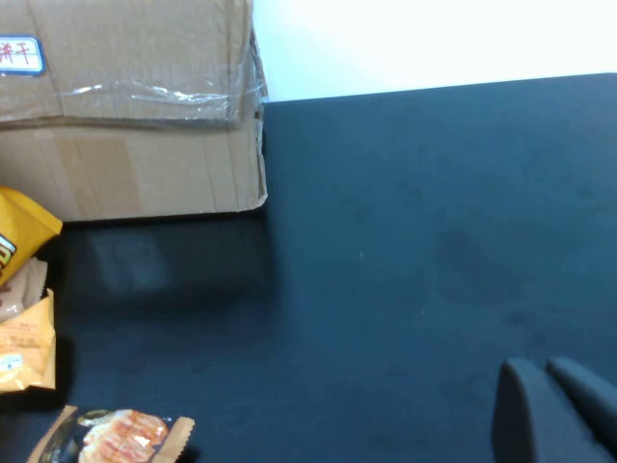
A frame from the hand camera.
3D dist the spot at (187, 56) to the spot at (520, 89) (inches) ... 15.5
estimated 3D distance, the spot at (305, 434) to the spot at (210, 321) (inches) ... 4.2
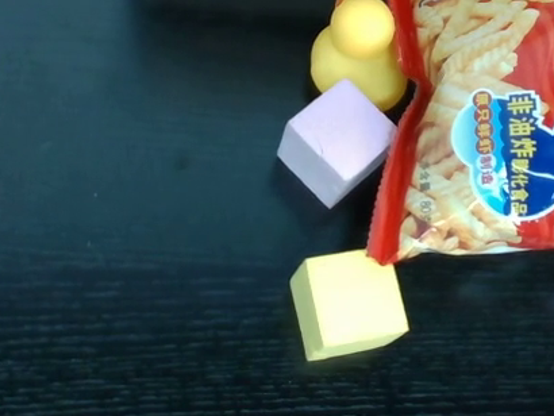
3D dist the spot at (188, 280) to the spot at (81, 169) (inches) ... 2.6
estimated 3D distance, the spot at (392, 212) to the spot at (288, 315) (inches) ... 2.5
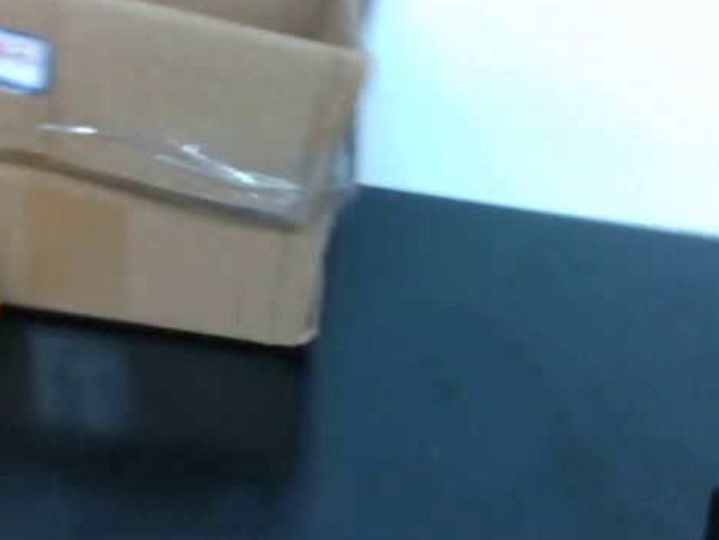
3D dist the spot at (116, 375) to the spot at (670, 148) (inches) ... 16.3
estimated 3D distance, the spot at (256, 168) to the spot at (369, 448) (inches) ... 5.8
